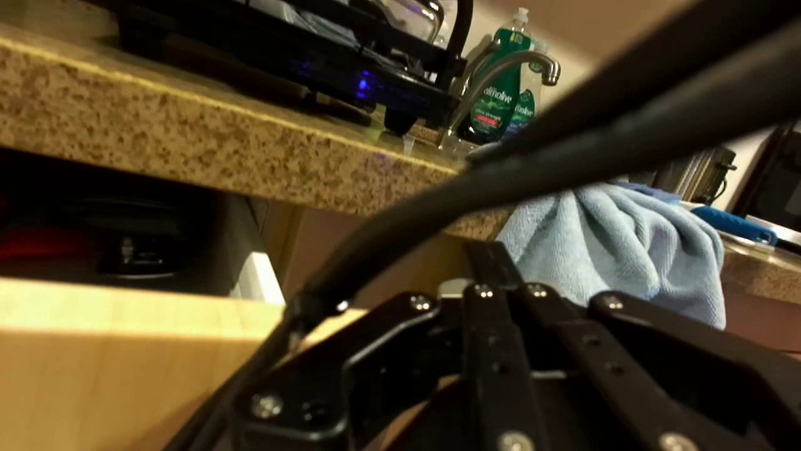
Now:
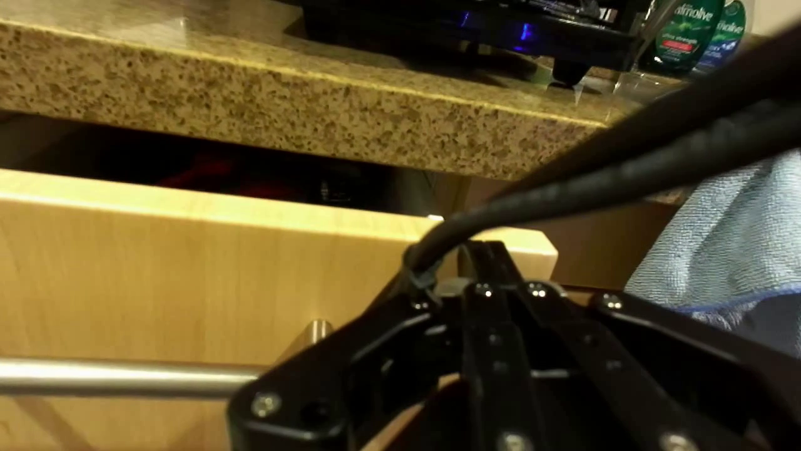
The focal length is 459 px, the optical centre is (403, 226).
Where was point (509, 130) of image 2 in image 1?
[340, 160]
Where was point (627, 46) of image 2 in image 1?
[446, 104]
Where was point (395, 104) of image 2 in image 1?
[221, 121]
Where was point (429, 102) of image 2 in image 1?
[259, 123]
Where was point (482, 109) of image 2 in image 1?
[314, 137]
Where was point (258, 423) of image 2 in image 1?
on the gripper
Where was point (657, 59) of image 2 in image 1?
[471, 129]
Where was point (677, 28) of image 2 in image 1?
[486, 106]
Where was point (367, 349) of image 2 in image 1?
on the gripper
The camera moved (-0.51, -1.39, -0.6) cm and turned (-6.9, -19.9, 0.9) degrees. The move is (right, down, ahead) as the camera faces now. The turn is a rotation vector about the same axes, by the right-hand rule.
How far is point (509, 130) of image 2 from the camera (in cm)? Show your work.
In image 1: (340, 160)
Lens distortion: small
Corrected for the turn = (340, 160) rotated by (6.9, 19.9, -0.9) degrees = (500, 100)
Disparity in y = 100 - 130 = -30 px
Pixels from centre = 100 - 226 = -126 px
Depth = (focal length * move down - pixels from centre * move ahead) / disparity = (459 * (-1.39) - (-126) * (-0.6)) / (-30) = (-638.01 - 75.6) / (-30) = -713.61 / (-30) = 23.8 cm
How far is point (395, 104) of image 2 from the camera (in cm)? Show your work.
In image 1: (221, 121)
Lens distortion: small
Corrected for the turn = (221, 121) rotated by (6.9, 19.9, -0.9) degrees = (384, 72)
Disparity in y = 72 - 104 = -32 px
Pixels from centre = 72 - 226 = -154 px
Depth = (focal length * move down - pixels from centre * move ahead) / disparity = (459 * (-1.39) - (-154) * (-0.6)) / (-32) = (-638.01 - 92.4) / (-32) = -730.41 / (-32) = 22.8 cm
